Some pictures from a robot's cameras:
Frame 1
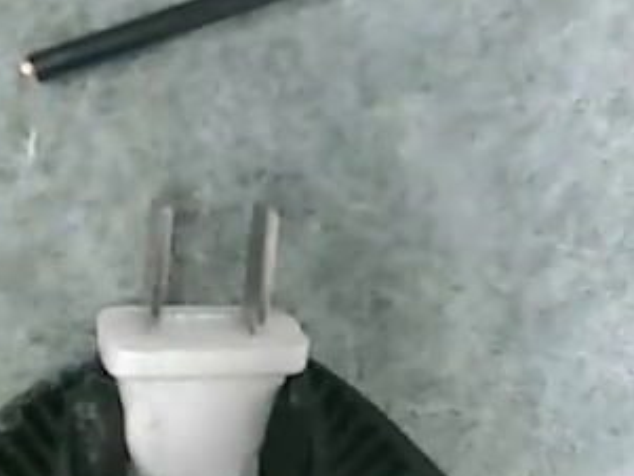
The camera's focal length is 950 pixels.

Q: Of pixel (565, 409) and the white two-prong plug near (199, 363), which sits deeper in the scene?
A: pixel (565, 409)
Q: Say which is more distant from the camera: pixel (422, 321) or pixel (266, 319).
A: pixel (422, 321)
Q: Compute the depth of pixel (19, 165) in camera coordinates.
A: 10.6 centimeters
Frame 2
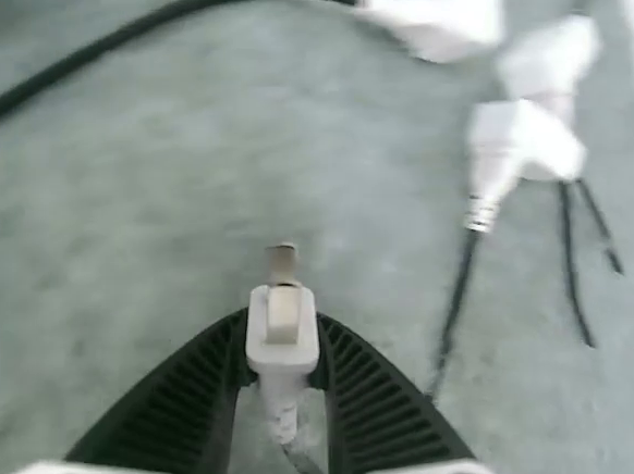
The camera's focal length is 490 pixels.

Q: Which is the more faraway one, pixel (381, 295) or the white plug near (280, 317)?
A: pixel (381, 295)
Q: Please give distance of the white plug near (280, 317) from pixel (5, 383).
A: 7.4 centimeters
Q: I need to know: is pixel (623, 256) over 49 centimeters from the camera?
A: no
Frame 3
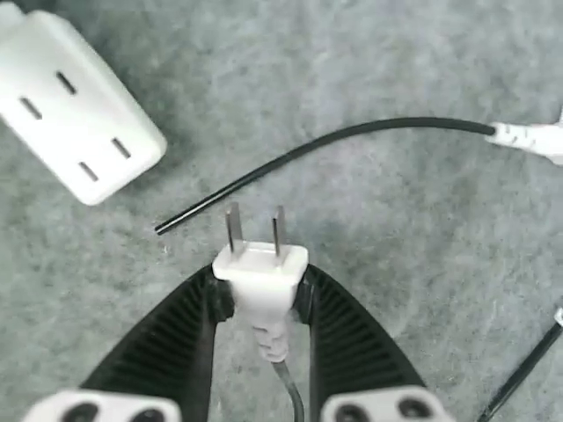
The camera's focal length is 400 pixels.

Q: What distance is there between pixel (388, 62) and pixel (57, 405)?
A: 13.7 centimeters
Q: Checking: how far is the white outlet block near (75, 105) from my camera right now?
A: 11.1 centimeters
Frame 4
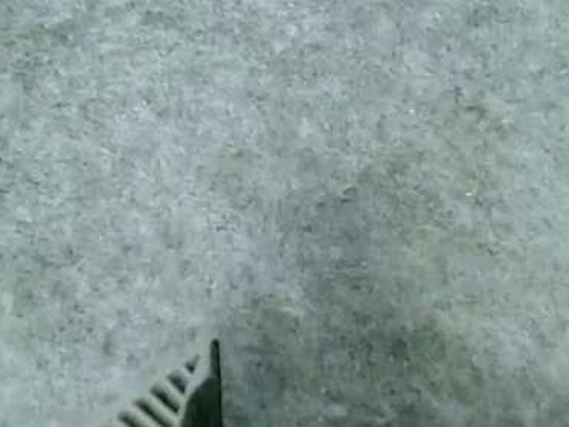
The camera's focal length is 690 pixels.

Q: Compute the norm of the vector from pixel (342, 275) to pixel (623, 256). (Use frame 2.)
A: 23.5 centimeters
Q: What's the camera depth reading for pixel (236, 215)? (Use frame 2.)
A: 16.0 centimeters
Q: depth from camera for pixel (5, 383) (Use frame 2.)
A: 12.4 centimeters
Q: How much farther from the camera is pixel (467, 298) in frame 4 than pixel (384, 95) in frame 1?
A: 6.6 centimeters
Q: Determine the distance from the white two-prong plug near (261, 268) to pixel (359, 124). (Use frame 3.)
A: 6.7 centimeters
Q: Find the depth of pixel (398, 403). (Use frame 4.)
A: 17.2 centimeters
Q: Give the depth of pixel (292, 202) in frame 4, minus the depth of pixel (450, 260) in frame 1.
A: 5.4 centimeters
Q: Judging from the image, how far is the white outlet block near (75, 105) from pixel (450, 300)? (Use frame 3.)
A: 16.5 centimeters
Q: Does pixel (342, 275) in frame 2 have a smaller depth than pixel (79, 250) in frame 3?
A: no
